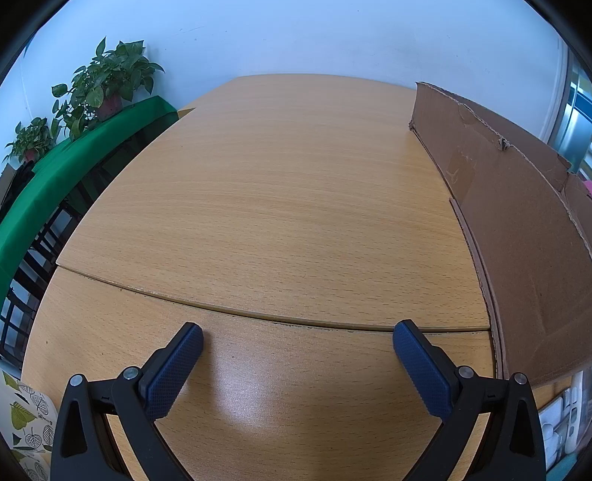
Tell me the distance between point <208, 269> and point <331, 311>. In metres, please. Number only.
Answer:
0.077
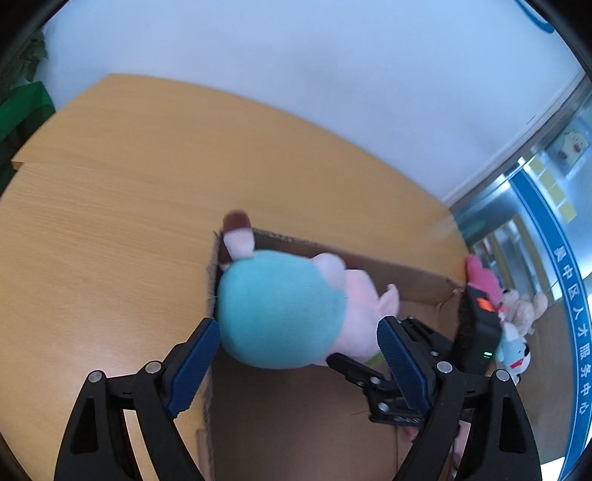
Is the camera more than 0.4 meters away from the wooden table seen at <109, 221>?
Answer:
no
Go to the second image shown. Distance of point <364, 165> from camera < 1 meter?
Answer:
yes
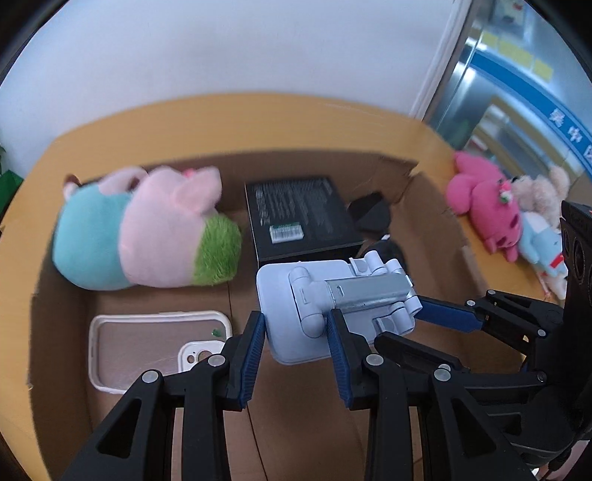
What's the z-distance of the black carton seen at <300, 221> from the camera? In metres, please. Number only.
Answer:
0.215
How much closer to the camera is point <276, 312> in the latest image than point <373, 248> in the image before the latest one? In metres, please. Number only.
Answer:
0.281
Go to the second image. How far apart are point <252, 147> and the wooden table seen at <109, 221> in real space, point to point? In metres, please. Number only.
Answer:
0.273
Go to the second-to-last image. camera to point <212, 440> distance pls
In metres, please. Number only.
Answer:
0.135
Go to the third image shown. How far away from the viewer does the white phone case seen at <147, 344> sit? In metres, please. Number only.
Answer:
0.159
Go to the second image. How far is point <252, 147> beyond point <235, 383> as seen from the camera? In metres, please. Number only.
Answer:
0.212
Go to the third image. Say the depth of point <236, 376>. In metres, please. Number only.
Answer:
0.068
